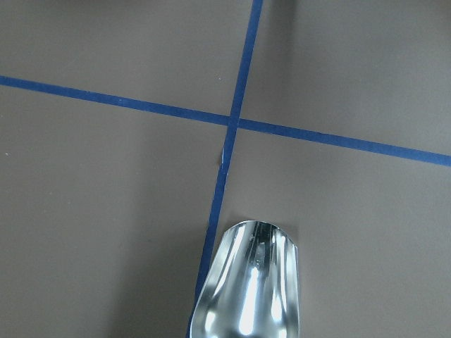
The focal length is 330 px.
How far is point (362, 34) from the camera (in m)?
0.32
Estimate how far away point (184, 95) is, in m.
0.34
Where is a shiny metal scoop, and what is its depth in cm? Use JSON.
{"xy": [251, 262], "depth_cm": 31.5}
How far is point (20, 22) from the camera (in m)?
0.36
